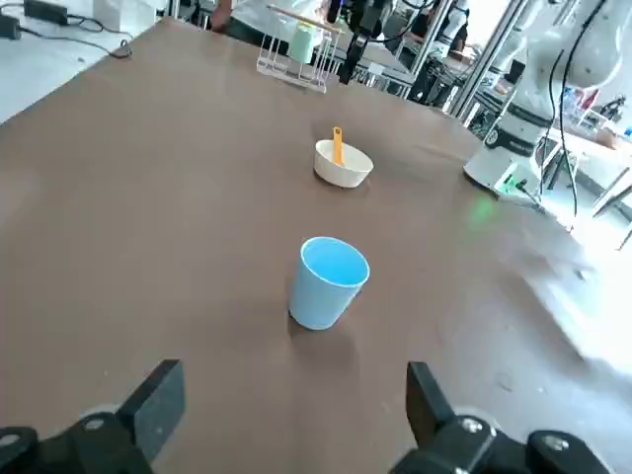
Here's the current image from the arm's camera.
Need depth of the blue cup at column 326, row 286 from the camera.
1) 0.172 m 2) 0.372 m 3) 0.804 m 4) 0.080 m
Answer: 2
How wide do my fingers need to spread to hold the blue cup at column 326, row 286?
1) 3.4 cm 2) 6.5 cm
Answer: 2
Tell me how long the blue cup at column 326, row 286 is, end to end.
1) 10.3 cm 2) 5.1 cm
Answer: 1
